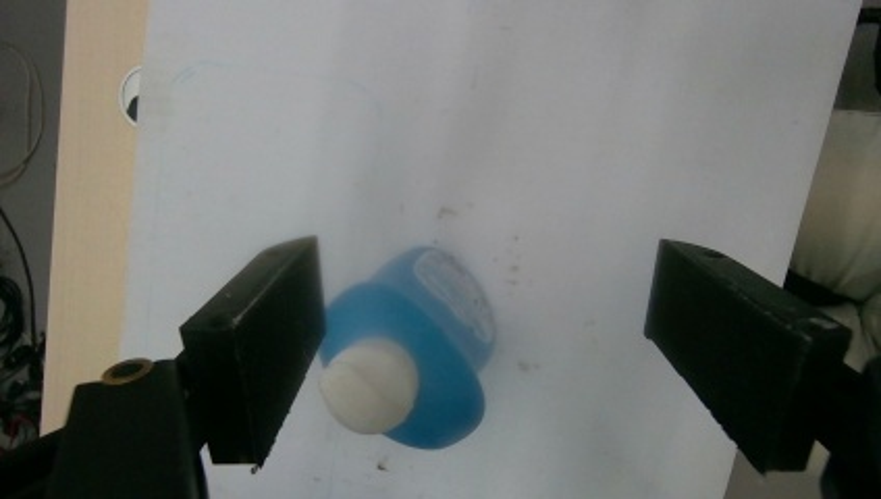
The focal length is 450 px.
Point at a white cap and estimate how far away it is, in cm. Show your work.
Pixel: (368, 383)
Edges: (338, 419), (405, 351)
Size in pixels = √((405 − 338)² + (419 − 351)²) = 95 px
Actual size ≈ 3.2 cm
Distance = focal length × actual size / size in pixels = 450 × 3.2 / 95 = 15.2 cm
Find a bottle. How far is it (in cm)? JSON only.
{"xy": [406, 350], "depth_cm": 16.9}
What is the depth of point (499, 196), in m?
0.330
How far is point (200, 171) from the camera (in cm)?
36.2
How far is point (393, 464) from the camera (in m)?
0.364
